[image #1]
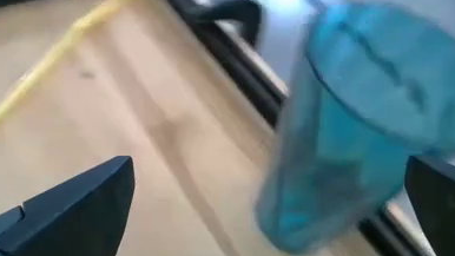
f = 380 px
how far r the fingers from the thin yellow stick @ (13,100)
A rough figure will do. 0.27m
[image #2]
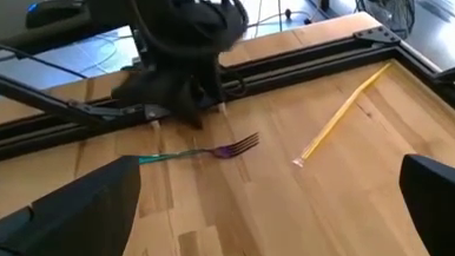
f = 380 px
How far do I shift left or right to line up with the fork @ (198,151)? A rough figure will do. Left: 0.07m
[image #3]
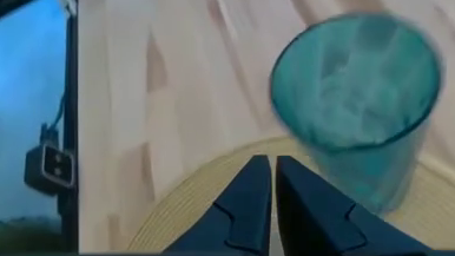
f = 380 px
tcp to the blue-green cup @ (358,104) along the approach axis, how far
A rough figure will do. 0.16m
